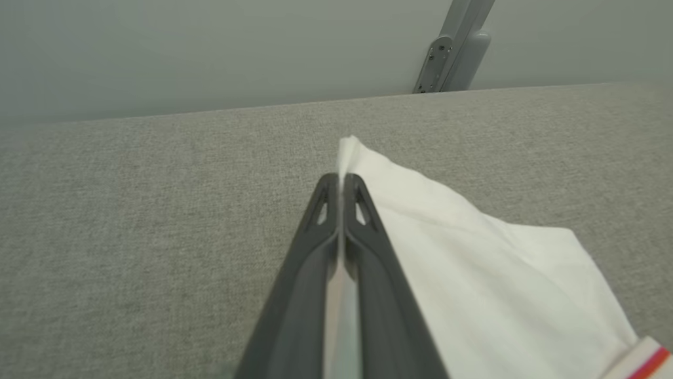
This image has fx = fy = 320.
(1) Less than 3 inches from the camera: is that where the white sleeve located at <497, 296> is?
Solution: no
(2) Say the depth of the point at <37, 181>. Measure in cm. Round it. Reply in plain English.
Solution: The point at <37, 181> appears at a camera distance of 14 centimeters.
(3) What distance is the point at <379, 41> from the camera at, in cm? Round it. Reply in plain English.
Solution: The distance from the camera to the point at <379, 41> is 44 centimeters.
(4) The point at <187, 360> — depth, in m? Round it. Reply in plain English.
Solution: The camera sees the point at <187, 360> at a depth of 0.11 meters.
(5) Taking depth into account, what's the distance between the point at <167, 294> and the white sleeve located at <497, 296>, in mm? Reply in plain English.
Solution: The estimated distance from the white sleeve located at <497, 296> to the point at <167, 294> is 132 millimeters.
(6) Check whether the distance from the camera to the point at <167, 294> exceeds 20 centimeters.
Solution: no
